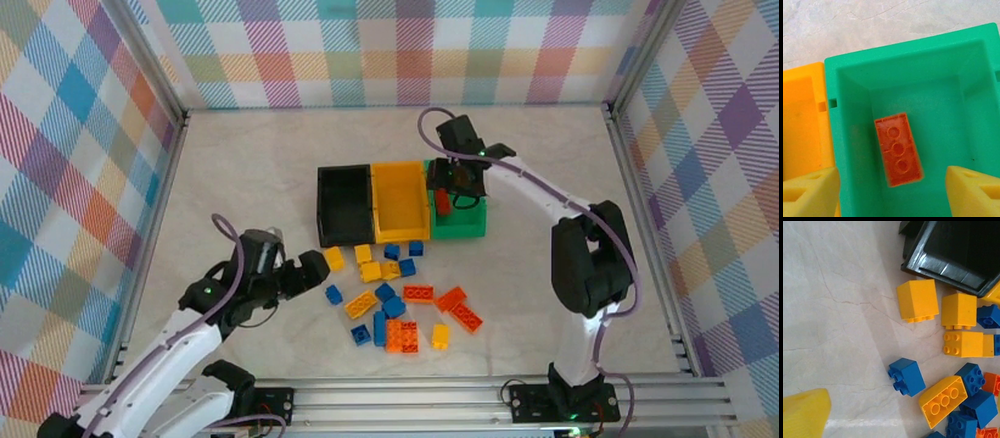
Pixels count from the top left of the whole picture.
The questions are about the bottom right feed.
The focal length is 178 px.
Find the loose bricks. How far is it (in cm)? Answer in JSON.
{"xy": [944, 399], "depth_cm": 21.6}
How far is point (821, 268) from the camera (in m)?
0.17
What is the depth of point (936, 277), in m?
0.20
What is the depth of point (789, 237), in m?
0.15
